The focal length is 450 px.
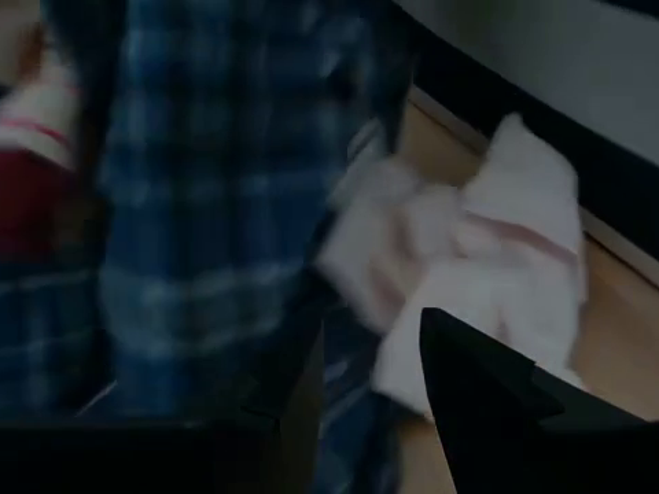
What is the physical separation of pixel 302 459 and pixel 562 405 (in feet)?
0.14

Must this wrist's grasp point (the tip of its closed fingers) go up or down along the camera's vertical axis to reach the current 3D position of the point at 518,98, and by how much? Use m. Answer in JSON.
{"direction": "up", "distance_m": 0.108}

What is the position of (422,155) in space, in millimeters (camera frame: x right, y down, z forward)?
(74, -73, 357)

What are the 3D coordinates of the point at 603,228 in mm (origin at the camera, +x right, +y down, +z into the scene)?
(166, -11, 269)

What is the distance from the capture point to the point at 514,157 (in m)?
0.24

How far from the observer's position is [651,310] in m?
0.25

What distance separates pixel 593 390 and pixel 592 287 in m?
0.07

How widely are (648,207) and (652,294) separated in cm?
6.2

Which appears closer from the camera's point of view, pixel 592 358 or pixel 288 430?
pixel 288 430

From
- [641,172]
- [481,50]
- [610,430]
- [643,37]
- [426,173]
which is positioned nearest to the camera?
[610,430]

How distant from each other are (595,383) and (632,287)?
7.0 centimetres

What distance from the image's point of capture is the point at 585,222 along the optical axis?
0.918ft

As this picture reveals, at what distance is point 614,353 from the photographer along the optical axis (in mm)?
241

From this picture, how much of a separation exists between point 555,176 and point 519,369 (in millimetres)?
194

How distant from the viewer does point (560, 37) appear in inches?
8.49

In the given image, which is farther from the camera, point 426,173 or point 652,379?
point 426,173

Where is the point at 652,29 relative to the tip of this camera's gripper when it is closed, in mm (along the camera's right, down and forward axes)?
(118, -106, 67)

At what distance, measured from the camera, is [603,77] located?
207mm

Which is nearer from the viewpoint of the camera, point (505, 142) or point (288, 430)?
point (288, 430)

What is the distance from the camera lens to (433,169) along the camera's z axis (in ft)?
1.13

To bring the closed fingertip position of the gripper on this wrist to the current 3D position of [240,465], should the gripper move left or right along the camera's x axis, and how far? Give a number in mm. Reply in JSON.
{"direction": "left", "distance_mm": 19}

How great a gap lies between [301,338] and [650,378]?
0.759 feet

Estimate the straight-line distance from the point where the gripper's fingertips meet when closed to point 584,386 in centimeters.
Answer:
18.3

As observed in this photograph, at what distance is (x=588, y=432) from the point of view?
48mm

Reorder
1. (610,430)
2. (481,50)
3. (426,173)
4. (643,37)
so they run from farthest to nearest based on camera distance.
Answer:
(426,173) > (481,50) > (643,37) > (610,430)

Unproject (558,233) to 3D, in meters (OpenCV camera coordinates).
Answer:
(0.112, -0.006, 0.218)

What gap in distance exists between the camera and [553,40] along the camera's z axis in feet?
0.72
